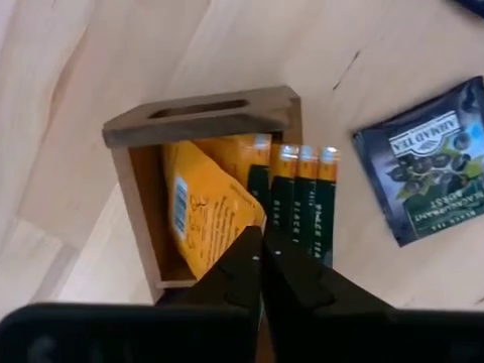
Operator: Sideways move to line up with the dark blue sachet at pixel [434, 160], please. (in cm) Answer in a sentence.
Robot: The sideways correction needed to align the end effector with the dark blue sachet at pixel [434, 160] is 10.2 centimetres to the right.
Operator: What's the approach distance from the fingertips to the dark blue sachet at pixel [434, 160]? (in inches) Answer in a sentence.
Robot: Along the gripper's pointing direction, the dark blue sachet at pixel [434, 160] lies ahead of the fingertips by 2.7 inches.
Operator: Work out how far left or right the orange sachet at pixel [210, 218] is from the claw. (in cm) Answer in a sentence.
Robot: The sideways correction needed to align the end effector with the orange sachet at pixel [210, 218] is 1.4 centimetres to the left.
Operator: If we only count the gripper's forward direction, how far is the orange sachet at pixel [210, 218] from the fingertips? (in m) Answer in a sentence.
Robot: Looking down the gripper's axis, the fingertips are behind the orange sachet at pixel [210, 218] by 0.013 metres.
